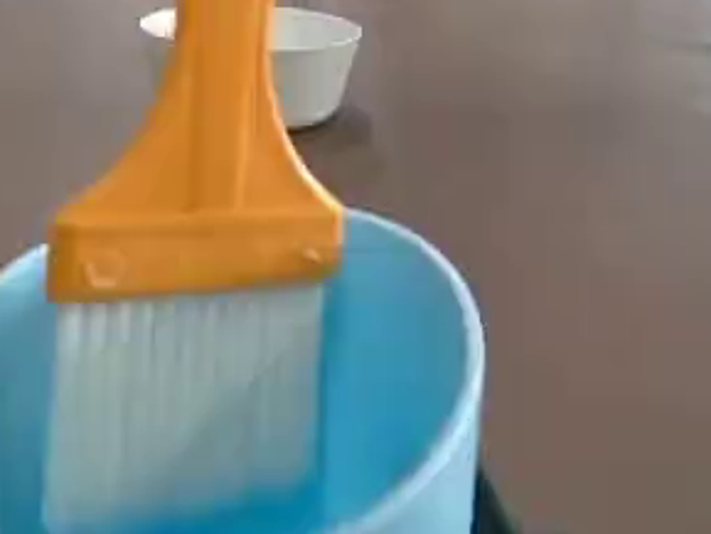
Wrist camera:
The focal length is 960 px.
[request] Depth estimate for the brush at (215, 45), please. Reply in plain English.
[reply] From the lens, the brush at (215, 45) is about 10.6 centimeters away.
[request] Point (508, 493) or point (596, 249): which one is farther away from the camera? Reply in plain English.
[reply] Of the pair point (508, 493) and point (596, 249), the one farther out is point (596, 249).
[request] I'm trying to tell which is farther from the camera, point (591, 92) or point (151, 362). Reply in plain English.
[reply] From the camera's viewpoint, the farther of point (591, 92) and point (151, 362) is point (591, 92).
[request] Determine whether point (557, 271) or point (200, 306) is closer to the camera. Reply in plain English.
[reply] Of point (557, 271) and point (200, 306), the camera is closer to point (200, 306).
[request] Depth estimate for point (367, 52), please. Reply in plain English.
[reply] Point (367, 52) is at a depth of 68.3 centimeters.
